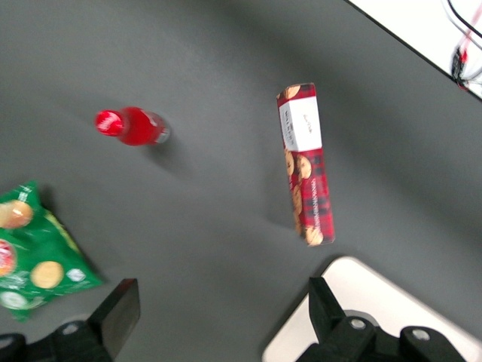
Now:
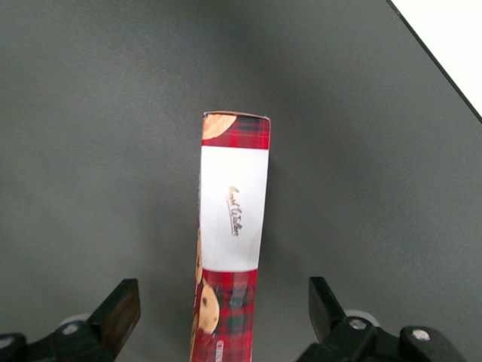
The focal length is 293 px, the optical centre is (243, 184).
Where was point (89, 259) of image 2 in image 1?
[238, 173]
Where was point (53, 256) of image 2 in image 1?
[222, 176]
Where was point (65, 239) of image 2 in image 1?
[225, 167]
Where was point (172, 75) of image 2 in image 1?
[255, 74]
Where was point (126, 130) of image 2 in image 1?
[240, 106]
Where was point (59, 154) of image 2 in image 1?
[213, 127]
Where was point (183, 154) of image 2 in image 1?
[270, 111]
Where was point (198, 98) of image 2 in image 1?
[270, 81]
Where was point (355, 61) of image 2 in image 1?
[342, 39]
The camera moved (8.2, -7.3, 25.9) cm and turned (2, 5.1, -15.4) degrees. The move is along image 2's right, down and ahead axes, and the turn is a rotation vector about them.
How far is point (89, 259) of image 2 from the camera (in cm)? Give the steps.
Same point in image 1: (238, 173)
Lens distortion: small
Without the rotation = (238, 173) rotated by (-2, -5.1, 15.4) degrees = (214, 179)
Shift in x = 214 - 89 = 125 px
Pixels from centre = 214 - 243 = -29 px
Depth = (focal length * move right - pixels from centre * move ahead) / shift = (293 * 8.2 - (-29) * 25.9) / 125 = (2402.6 - (-751.1)) / 125 = 3153.7 / 125 = 25.2 cm
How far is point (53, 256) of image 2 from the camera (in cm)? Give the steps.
Same point in image 1: (222, 176)
Lens distortion: small
Without the rotation = (222, 176) rotated by (-2, -5.1, 15.4) degrees = (197, 177)
Shift in x = 197 - 53 = 144 px
Pixels from centre = 197 - 243 = -46 px
Depth = (focal length * move right - pixels from centre * move ahead) / shift = (293 * 8.2 - (-46) * 25.9) / 144 = (2402.6 - (-1191.4)) / 144 = 3594 / 144 = 25.0 cm
